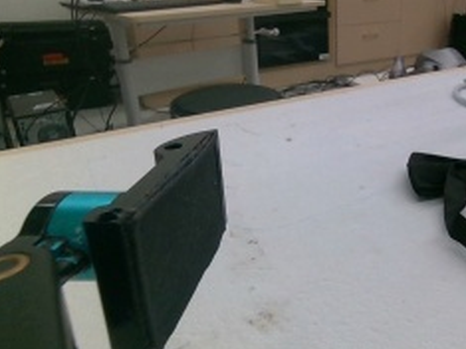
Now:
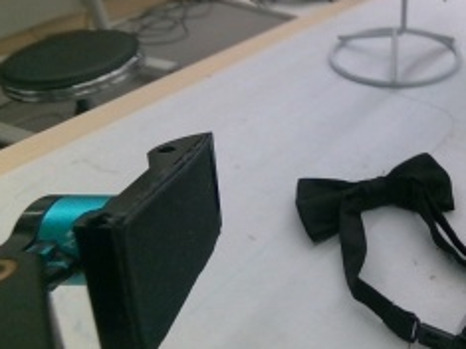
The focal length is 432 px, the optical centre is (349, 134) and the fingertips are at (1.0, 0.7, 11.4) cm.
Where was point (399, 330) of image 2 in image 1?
out of view
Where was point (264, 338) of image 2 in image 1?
[361, 247]
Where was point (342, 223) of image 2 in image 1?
[447, 182]
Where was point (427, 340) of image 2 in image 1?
out of view
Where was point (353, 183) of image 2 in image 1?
[464, 159]
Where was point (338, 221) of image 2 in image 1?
[443, 182]
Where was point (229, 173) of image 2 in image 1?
[351, 148]
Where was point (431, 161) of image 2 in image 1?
out of view
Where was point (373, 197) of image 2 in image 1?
out of view
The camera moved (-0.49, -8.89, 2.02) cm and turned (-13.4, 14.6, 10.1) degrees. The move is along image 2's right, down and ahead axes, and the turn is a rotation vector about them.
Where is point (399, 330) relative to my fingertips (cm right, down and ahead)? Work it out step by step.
Same point in image 1: out of view, so can't triangulate
Estimated depth: about 20.1 cm
Right of the camera = (x - centre x) * depth / focal length = (399 - 349) * 20.1 / 432 = 2.3 cm
Down from the camera = (y - centre y) * depth / focal length = (330 - 134) * 20.1 / 432 = 9.1 cm
Offset = (right, down, depth) - fingertips = (2.3, 9.1, 20.1) - (1.0, 0.7, 11.4) = (1.3, 8.4, 8.7) cm
Between the fingers? no
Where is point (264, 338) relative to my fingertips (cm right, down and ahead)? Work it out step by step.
Same point in image 1: (361, 247)
Lens distortion: small
Without the rotation = (361, 247) rotated by (13.4, -14.6, -10.1) degrees = (262, 151)
Parallax in y = 151 - 338 = -187 px
Pixels from centre = 151 - 134 = 17 px
Depth = (focal length * move down - pixels from centre * move ahead) / parallax = (432 * (-8.89) - 17 * 2.02) / (-187) = (-3840.48 - 34.34) / (-187) = -3874.82 / (-187) = 20.7 cm
Right of the camera = (x - centre x) * depth / focal length = (264 - 349) * 20.7 / 432 = -4.1 cm
Down from the camera = (y - centre y) * depth / focal length = (338 - 134) * 20.7 / 432 = 9.8 cm
Offset = (right, down, depth) - fingertips = (-4.1, 9.8, 20.7) - (1.0, 0.7, 11.4) = (-5.1, 9.1, 9.3) cm
Between the fingers? no
